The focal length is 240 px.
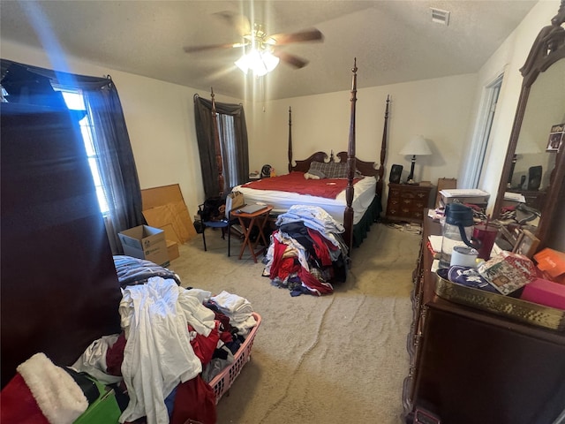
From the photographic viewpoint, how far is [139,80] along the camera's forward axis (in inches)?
119

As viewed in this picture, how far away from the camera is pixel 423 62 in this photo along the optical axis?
3.16 metres

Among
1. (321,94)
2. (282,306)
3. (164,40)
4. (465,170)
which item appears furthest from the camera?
(321,94)

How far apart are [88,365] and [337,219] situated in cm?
229

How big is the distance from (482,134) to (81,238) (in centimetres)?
378

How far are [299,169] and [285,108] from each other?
1245 millimetres

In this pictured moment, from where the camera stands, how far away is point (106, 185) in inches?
108

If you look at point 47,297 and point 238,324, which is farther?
point 238,324

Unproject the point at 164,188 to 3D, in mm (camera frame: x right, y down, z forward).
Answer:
(-1704, -338, 3498)

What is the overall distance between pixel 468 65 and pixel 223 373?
170 inches

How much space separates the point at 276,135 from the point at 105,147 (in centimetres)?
315

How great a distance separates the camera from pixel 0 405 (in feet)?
1.92

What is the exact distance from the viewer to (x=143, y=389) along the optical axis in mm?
901

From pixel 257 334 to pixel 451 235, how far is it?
1.43m

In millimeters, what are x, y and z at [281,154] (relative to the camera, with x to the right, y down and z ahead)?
(-28, -1225, 5125)

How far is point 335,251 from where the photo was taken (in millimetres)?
2291

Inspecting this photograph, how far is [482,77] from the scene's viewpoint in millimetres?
3041

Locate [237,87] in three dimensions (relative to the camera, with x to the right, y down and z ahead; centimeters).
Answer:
(-77, -215, 420)

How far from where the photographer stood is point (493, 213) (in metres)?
1.68

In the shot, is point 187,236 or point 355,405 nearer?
point 355,405

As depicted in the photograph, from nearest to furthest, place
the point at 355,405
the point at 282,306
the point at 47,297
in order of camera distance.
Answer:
the point at 47,297 → the point at 355,405 → the point at 282,306

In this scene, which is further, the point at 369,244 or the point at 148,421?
the point at 369,244

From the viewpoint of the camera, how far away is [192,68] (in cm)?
315
